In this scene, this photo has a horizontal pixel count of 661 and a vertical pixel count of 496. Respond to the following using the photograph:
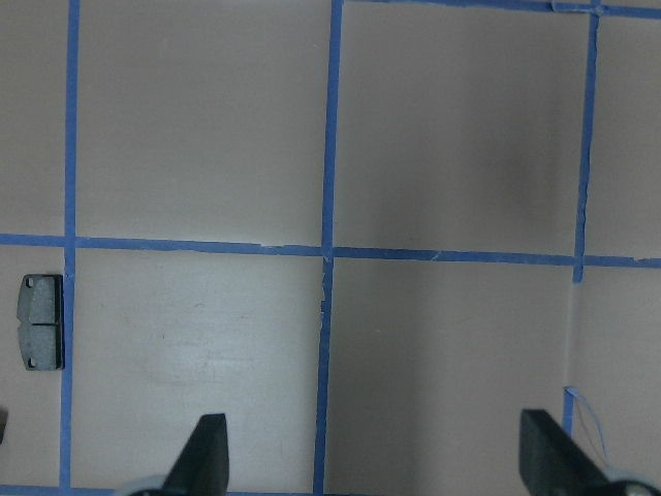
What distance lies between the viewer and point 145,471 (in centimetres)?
45.5

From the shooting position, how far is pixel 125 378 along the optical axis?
451mm

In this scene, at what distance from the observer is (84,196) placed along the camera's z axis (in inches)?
17.42

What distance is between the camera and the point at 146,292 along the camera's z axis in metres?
0.448

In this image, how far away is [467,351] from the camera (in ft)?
1.510

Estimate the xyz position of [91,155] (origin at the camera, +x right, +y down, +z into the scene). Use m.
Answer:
(-0.223, -0.087, 0.441)

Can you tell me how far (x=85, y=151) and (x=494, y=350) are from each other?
1.402ft

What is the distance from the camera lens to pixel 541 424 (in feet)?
0.435

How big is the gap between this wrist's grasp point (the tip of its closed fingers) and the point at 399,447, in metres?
0.334

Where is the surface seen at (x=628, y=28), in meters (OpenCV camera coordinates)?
(0.280, -0.210, 0.452)

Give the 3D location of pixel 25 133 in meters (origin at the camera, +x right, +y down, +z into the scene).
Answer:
(-0.283, -0.107, 0.438)

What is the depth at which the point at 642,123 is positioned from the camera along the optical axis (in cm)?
45.6

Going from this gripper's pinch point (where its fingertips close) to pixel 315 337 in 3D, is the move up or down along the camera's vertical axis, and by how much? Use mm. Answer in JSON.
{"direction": "down", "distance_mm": 26}

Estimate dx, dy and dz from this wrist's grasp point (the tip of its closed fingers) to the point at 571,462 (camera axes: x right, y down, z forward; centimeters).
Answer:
(4.5, -0.7, -4.6)

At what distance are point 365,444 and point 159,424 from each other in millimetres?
196

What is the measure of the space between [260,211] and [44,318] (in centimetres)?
22.0

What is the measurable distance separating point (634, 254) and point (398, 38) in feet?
1.005

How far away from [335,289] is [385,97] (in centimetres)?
18.6

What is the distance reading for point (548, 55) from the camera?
1.479ft

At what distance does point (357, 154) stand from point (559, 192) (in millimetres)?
196

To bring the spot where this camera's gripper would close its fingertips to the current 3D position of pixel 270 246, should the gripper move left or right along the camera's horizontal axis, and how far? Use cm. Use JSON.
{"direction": "left", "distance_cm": 7.2}

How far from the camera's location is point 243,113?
44.4 centimetres
